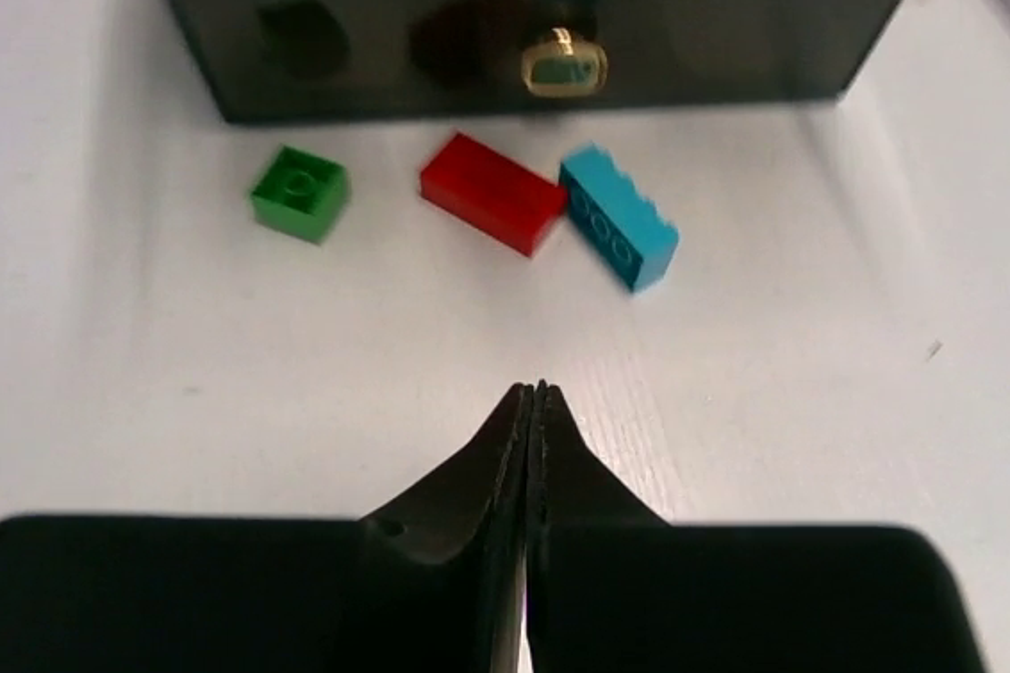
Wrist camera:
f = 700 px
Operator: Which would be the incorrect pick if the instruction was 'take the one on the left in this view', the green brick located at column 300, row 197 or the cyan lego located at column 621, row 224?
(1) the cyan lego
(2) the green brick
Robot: (1)
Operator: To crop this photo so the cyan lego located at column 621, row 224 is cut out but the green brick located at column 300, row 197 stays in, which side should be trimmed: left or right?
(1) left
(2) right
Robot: (2)
